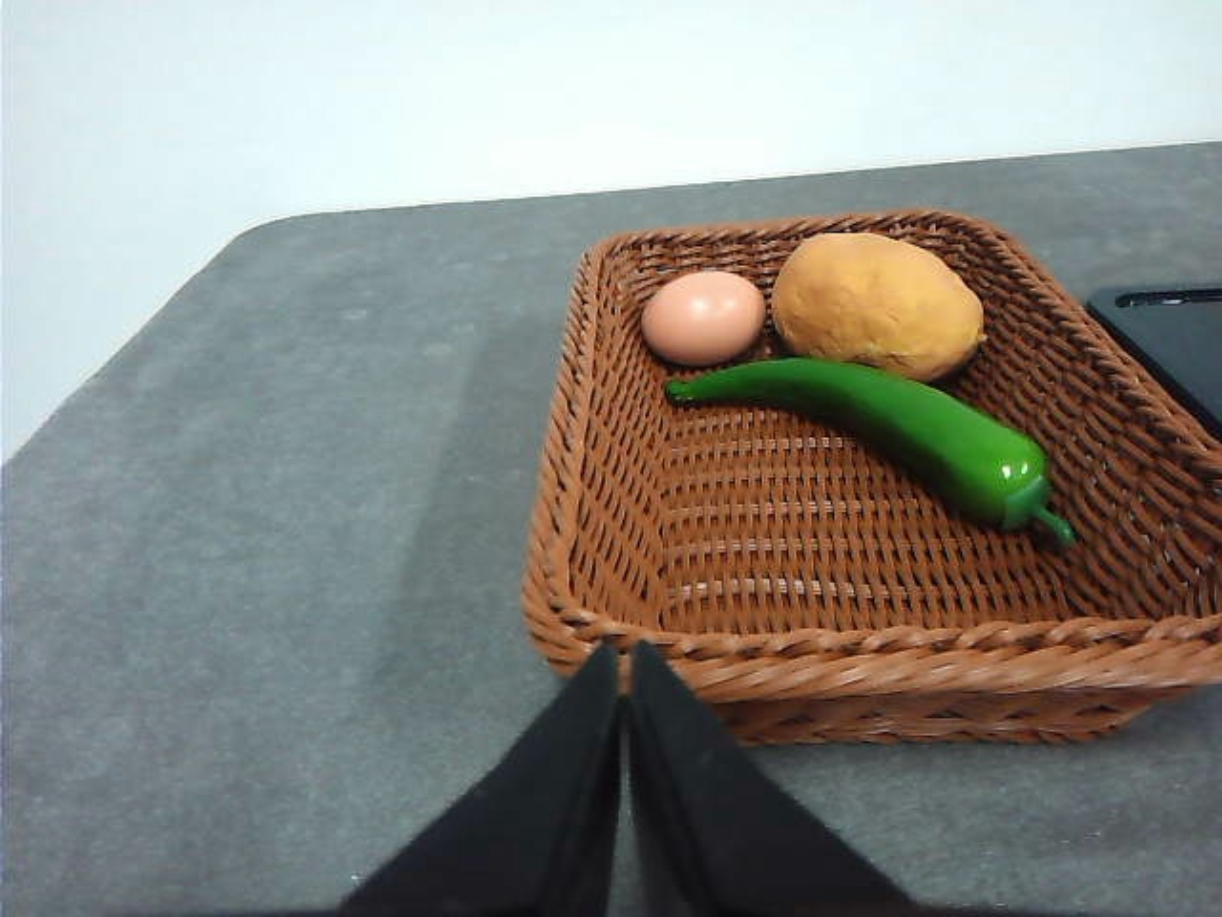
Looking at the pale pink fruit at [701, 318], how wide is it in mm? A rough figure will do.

around 56 mm

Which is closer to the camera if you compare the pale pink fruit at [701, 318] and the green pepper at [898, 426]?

the green pepper

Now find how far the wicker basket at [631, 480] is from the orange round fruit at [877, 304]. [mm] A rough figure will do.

around 131 mm

